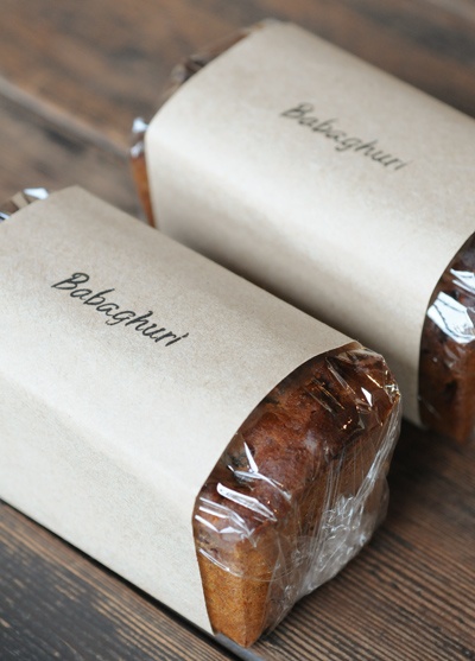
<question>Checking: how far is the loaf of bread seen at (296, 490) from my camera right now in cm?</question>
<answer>about 45.0 centimeters</answer>
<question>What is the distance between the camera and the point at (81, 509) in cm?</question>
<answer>about 49.0 centimeters</answer>
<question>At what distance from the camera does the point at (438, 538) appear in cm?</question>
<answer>about 51.6 centimeters</answer>
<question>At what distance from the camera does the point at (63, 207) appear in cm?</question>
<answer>about 51.3 centimeters</answer>
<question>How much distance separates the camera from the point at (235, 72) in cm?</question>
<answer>about 55.5 centimeters</answer>
